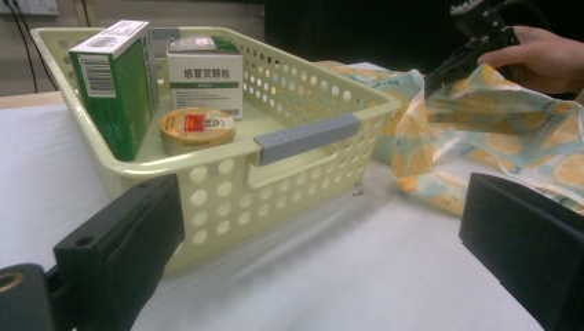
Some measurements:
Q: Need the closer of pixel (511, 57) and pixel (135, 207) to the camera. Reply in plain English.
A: For pixel (511, 57) versus pixel (135, 207), closer to the camera is pixel (135, 207).
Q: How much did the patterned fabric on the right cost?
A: Can't tell from the photo
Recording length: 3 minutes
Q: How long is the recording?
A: The recording is 3 minutes long.
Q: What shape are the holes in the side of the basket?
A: Round
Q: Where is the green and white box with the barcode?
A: It is in the plastic basket, next to another box and a small tin.
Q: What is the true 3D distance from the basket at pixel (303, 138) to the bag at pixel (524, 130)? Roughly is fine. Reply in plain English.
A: The actual distance between the basket at pixel (303, 138) and the bag at pixel (524, 130) is close to 32 centimeters.
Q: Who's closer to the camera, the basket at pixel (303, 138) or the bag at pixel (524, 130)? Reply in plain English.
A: In the depth comparison of the basket at pixel (303, 138) and the bag at pixel (524, 130), the closer one is the basket.
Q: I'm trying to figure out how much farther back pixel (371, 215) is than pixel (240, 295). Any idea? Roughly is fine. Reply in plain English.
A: In this image, pixel (371, 215) is behind pixel (240, 295) by roughly 7 centimeters.
